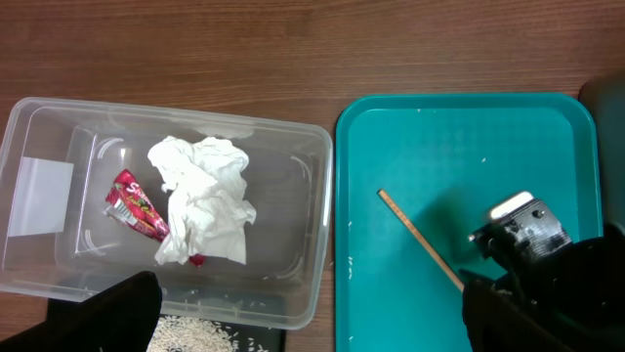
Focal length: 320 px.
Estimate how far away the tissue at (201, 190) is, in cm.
35.7
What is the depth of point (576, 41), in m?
0.396
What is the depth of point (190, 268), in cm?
38.2
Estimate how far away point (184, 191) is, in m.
0.326
